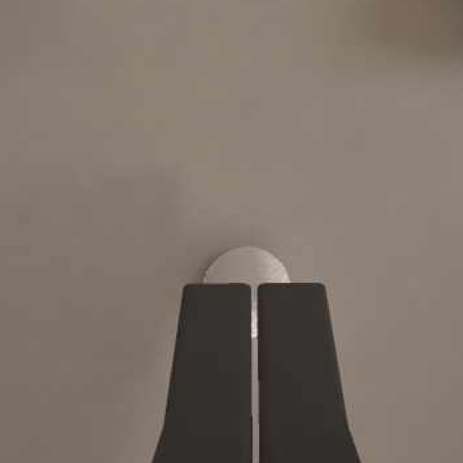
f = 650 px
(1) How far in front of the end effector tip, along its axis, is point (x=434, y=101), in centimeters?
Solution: 10.1 centimetres along the approach axis.
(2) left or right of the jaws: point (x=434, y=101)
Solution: Easy: right.
